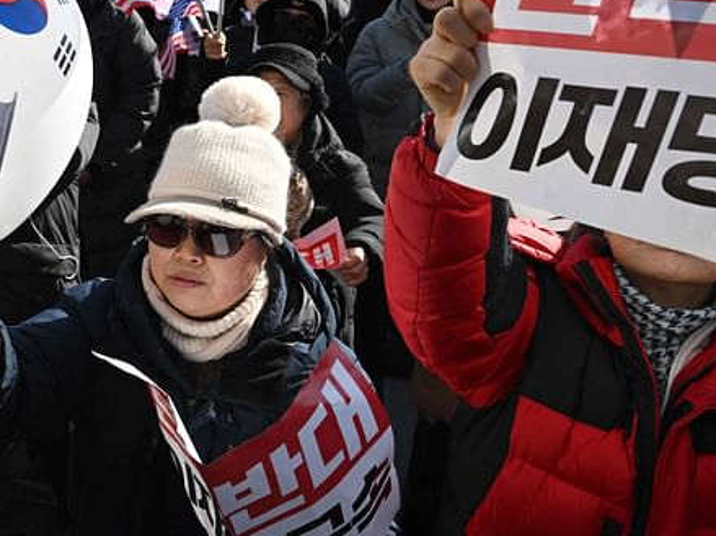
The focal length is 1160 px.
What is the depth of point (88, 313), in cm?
132.9
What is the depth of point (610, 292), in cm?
114.3
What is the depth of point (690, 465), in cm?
108.4
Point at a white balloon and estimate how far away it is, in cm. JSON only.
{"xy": [2, 54], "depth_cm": 137.3}
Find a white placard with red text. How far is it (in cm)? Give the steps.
Position in the image: (296, 479)
Endpoints: (185, 486), (393, 473)
Apparent size = sqrt((393 - 185)^2 + (486 - 473)^2) = 208 px
Real size: about 20.7 cm
Depth = focal length * real size / apparent size = 1160 * 20.7 / 208 = 115.4 cm
